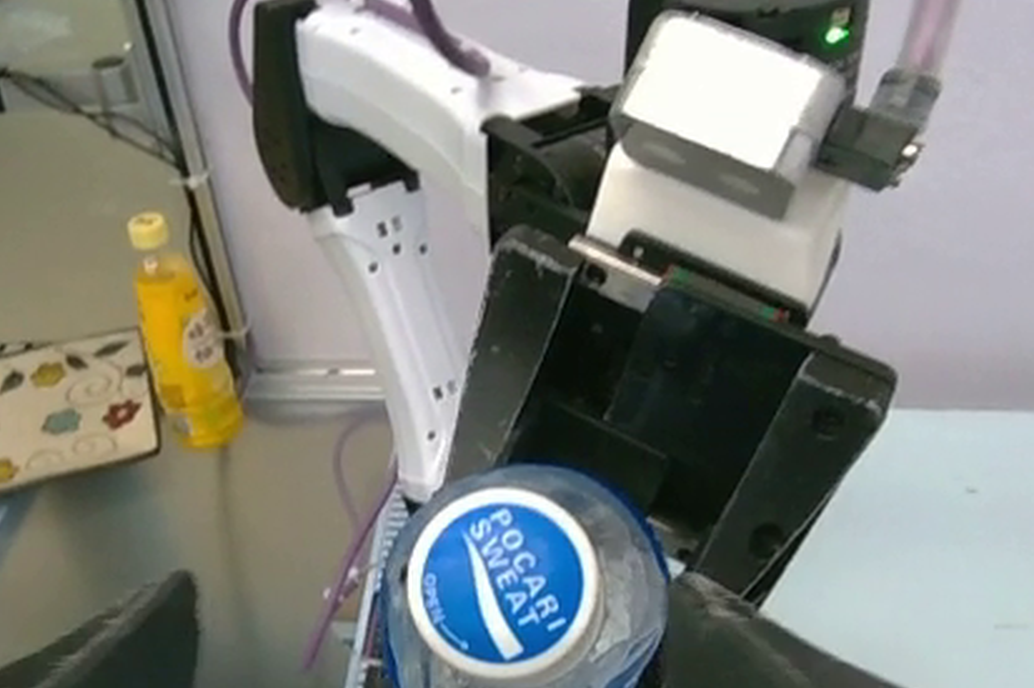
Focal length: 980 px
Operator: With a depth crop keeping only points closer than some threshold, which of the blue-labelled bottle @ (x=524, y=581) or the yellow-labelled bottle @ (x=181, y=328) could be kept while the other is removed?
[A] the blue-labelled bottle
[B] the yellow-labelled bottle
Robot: [A]
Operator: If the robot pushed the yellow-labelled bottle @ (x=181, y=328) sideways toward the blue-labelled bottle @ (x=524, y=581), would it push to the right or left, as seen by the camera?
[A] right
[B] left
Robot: [A]
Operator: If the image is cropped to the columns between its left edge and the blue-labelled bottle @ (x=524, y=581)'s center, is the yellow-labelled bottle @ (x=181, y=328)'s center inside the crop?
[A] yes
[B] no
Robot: [A]
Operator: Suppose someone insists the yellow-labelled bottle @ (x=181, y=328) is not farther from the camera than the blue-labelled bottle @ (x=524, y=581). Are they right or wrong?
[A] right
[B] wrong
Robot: [B]
